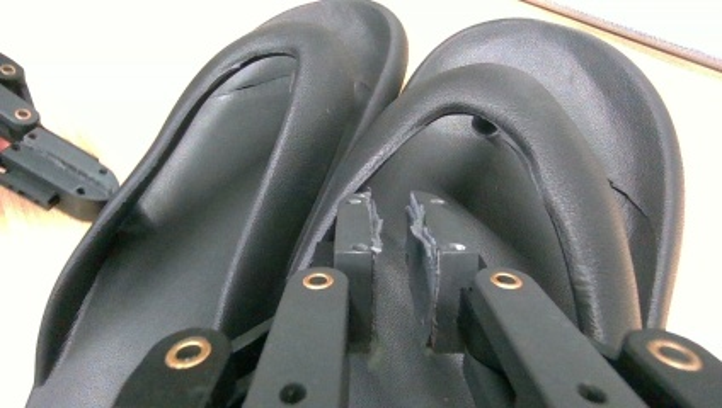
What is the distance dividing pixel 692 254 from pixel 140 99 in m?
0.30

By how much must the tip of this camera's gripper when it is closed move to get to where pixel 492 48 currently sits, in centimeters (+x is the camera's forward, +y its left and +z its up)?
(6.1, -5.3, 7.9)

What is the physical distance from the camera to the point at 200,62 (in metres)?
0.25

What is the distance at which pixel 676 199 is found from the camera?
0.13 metres

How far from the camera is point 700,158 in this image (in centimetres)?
14.5

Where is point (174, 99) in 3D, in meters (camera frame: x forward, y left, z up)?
(0.235, 0.118, 0.067)

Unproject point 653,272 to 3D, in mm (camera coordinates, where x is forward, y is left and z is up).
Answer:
(122, -97, -23)

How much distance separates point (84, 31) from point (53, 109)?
83mm

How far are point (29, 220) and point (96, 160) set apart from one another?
10.2 centimetres

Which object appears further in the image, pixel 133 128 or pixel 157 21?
pixel 157 21

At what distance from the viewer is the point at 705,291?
0.13m

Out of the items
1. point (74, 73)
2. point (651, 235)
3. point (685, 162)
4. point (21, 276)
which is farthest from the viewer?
point (74, 73)

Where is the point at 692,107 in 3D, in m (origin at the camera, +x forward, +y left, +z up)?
(0.154, -0.139, 0.040)

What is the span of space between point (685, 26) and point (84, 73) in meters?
0.37

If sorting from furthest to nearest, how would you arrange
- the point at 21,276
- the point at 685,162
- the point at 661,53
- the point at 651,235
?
1. the point at 21,276
2. the point at 661,53
3. the point at 685,162
4. the point at 651,235

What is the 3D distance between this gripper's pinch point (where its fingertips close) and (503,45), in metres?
0.12

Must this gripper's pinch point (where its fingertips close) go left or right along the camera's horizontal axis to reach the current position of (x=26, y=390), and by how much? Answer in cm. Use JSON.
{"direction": "left", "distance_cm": 16.4}

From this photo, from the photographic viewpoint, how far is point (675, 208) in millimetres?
133

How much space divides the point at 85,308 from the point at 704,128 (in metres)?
0.27

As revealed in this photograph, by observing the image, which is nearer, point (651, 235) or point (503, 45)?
point (651, 235)

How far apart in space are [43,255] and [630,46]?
12.74 inches

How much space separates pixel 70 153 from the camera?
0.524 ft

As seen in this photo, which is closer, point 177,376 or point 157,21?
point 177,376

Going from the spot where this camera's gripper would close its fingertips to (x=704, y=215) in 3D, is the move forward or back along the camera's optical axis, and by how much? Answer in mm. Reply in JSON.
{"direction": "forward", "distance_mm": 24}

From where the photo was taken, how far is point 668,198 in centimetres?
12.8

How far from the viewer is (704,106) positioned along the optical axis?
0.503 ft

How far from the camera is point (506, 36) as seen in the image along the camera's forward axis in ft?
0.57
